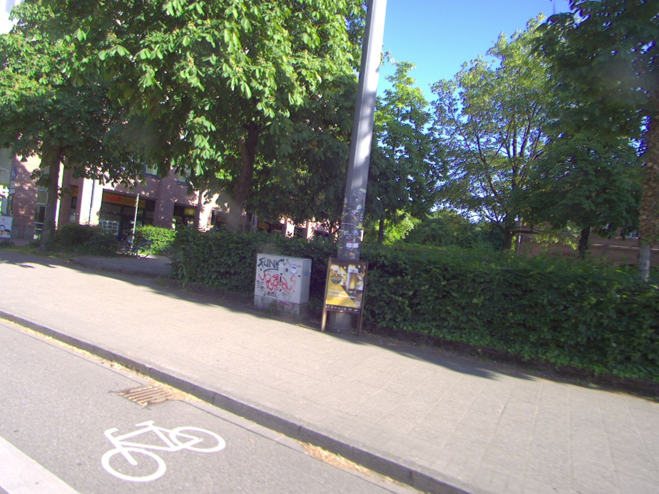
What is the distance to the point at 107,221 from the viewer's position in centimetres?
3052

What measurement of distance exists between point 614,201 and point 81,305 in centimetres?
1678

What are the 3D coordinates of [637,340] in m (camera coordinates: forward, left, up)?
(5.65, -4.19, -1.23)

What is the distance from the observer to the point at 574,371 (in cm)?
580

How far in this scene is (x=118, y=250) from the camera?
16.7 m

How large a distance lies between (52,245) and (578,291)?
17.4 metres

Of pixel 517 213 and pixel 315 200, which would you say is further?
pixel 517 213

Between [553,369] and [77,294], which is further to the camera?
[77,294]

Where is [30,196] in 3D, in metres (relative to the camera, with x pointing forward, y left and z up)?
(23.61, 17.75, 2.85)

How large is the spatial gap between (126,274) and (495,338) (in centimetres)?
1013

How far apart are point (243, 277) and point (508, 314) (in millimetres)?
5479

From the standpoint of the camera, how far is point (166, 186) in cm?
3097

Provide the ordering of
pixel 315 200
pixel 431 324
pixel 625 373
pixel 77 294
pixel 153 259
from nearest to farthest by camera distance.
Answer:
1. pixel 625 373
2. pixel 431 324
3. pixel 77 294
4. pixel 315 200
5. pixel 153 259

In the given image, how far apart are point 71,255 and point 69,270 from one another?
4347mm

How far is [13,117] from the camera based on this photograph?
1228cm

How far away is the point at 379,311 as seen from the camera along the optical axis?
24.4 feet

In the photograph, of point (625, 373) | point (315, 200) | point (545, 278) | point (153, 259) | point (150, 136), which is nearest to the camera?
point (625, 373)

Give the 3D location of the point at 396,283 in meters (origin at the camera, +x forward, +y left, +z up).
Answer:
(7.45, -1.22, -0.65)

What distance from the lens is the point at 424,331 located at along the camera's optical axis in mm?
6995

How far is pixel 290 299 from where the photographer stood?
25.8 feet

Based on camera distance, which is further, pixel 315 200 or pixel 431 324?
pixel 315 200

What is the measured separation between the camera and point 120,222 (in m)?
31.1

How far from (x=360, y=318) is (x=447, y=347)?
1.49 metres
